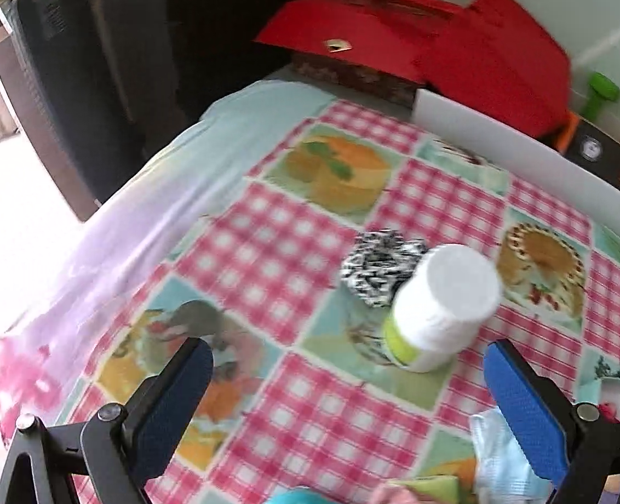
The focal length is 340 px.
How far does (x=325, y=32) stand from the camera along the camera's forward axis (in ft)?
1.53

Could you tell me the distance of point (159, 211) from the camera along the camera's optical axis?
1.040 ft

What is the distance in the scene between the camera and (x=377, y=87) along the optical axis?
55.9cm

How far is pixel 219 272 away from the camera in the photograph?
282 mm

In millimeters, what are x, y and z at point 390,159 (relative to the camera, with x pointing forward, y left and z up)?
(359, -89, 104)

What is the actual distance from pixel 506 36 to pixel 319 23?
1.000 feet

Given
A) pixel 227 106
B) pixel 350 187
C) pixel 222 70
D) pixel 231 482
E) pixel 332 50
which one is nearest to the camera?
pixel 231 482

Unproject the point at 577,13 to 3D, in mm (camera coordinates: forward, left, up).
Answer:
(351, -482, 451)

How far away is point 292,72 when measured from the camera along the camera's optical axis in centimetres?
63.5

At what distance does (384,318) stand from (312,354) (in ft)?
0.21

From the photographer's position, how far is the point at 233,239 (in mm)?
301

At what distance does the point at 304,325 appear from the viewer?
26.2 cm

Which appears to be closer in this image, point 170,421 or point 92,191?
point 170,421

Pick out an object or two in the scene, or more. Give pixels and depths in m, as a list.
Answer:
- black-and-white scrunchie [375, 268]: 0.240 m
- blue mask [498, 468]: 0.178 m
- white bottle [438, 309]: 0.163 m

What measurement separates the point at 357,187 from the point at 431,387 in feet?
0.68

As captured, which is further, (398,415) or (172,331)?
(172,331)

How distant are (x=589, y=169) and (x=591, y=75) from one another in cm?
29.2

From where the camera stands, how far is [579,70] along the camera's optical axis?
0.43 meters
